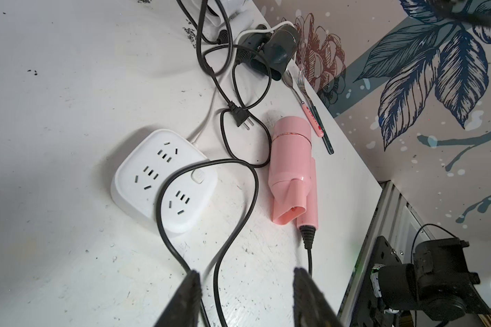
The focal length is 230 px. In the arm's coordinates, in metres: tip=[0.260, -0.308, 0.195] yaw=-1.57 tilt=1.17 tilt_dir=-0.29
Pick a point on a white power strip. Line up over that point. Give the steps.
White power strip: pixel (165, 152)
Going straight down, the gripper lands at: (139, 303)
Offset right in the image ≈ -0.013 m, ignoring height (the point only appears right of the landing spot because of the viewpoint)
Offset up in the image ≈ 0.136 m
Image right, in the arm's axes = (cos(yaw), sin(yaw)) = (cos(-1.57), sin(-1.57)) = (0.001, -1.000)
Image up, in the arm's axes = (-sin(yaw), cos(yaw)) = (1.000, 0.001)
Move = offset right * image right + offset up * image up = -0.013 * (0.001, -1.000) + 0.136 * (1.000, 0.001) = (0.136, 0.013) m
Target = tip + move = (0.260, -0.308) + (0.136, 0.013) = (0.396, -0.295) m
Length of the move = sqrt(0.136^2 + 0.013^2) = 0.137 m
Lined up already (within 0.02 m)? 0.137 >= 0.02, so no
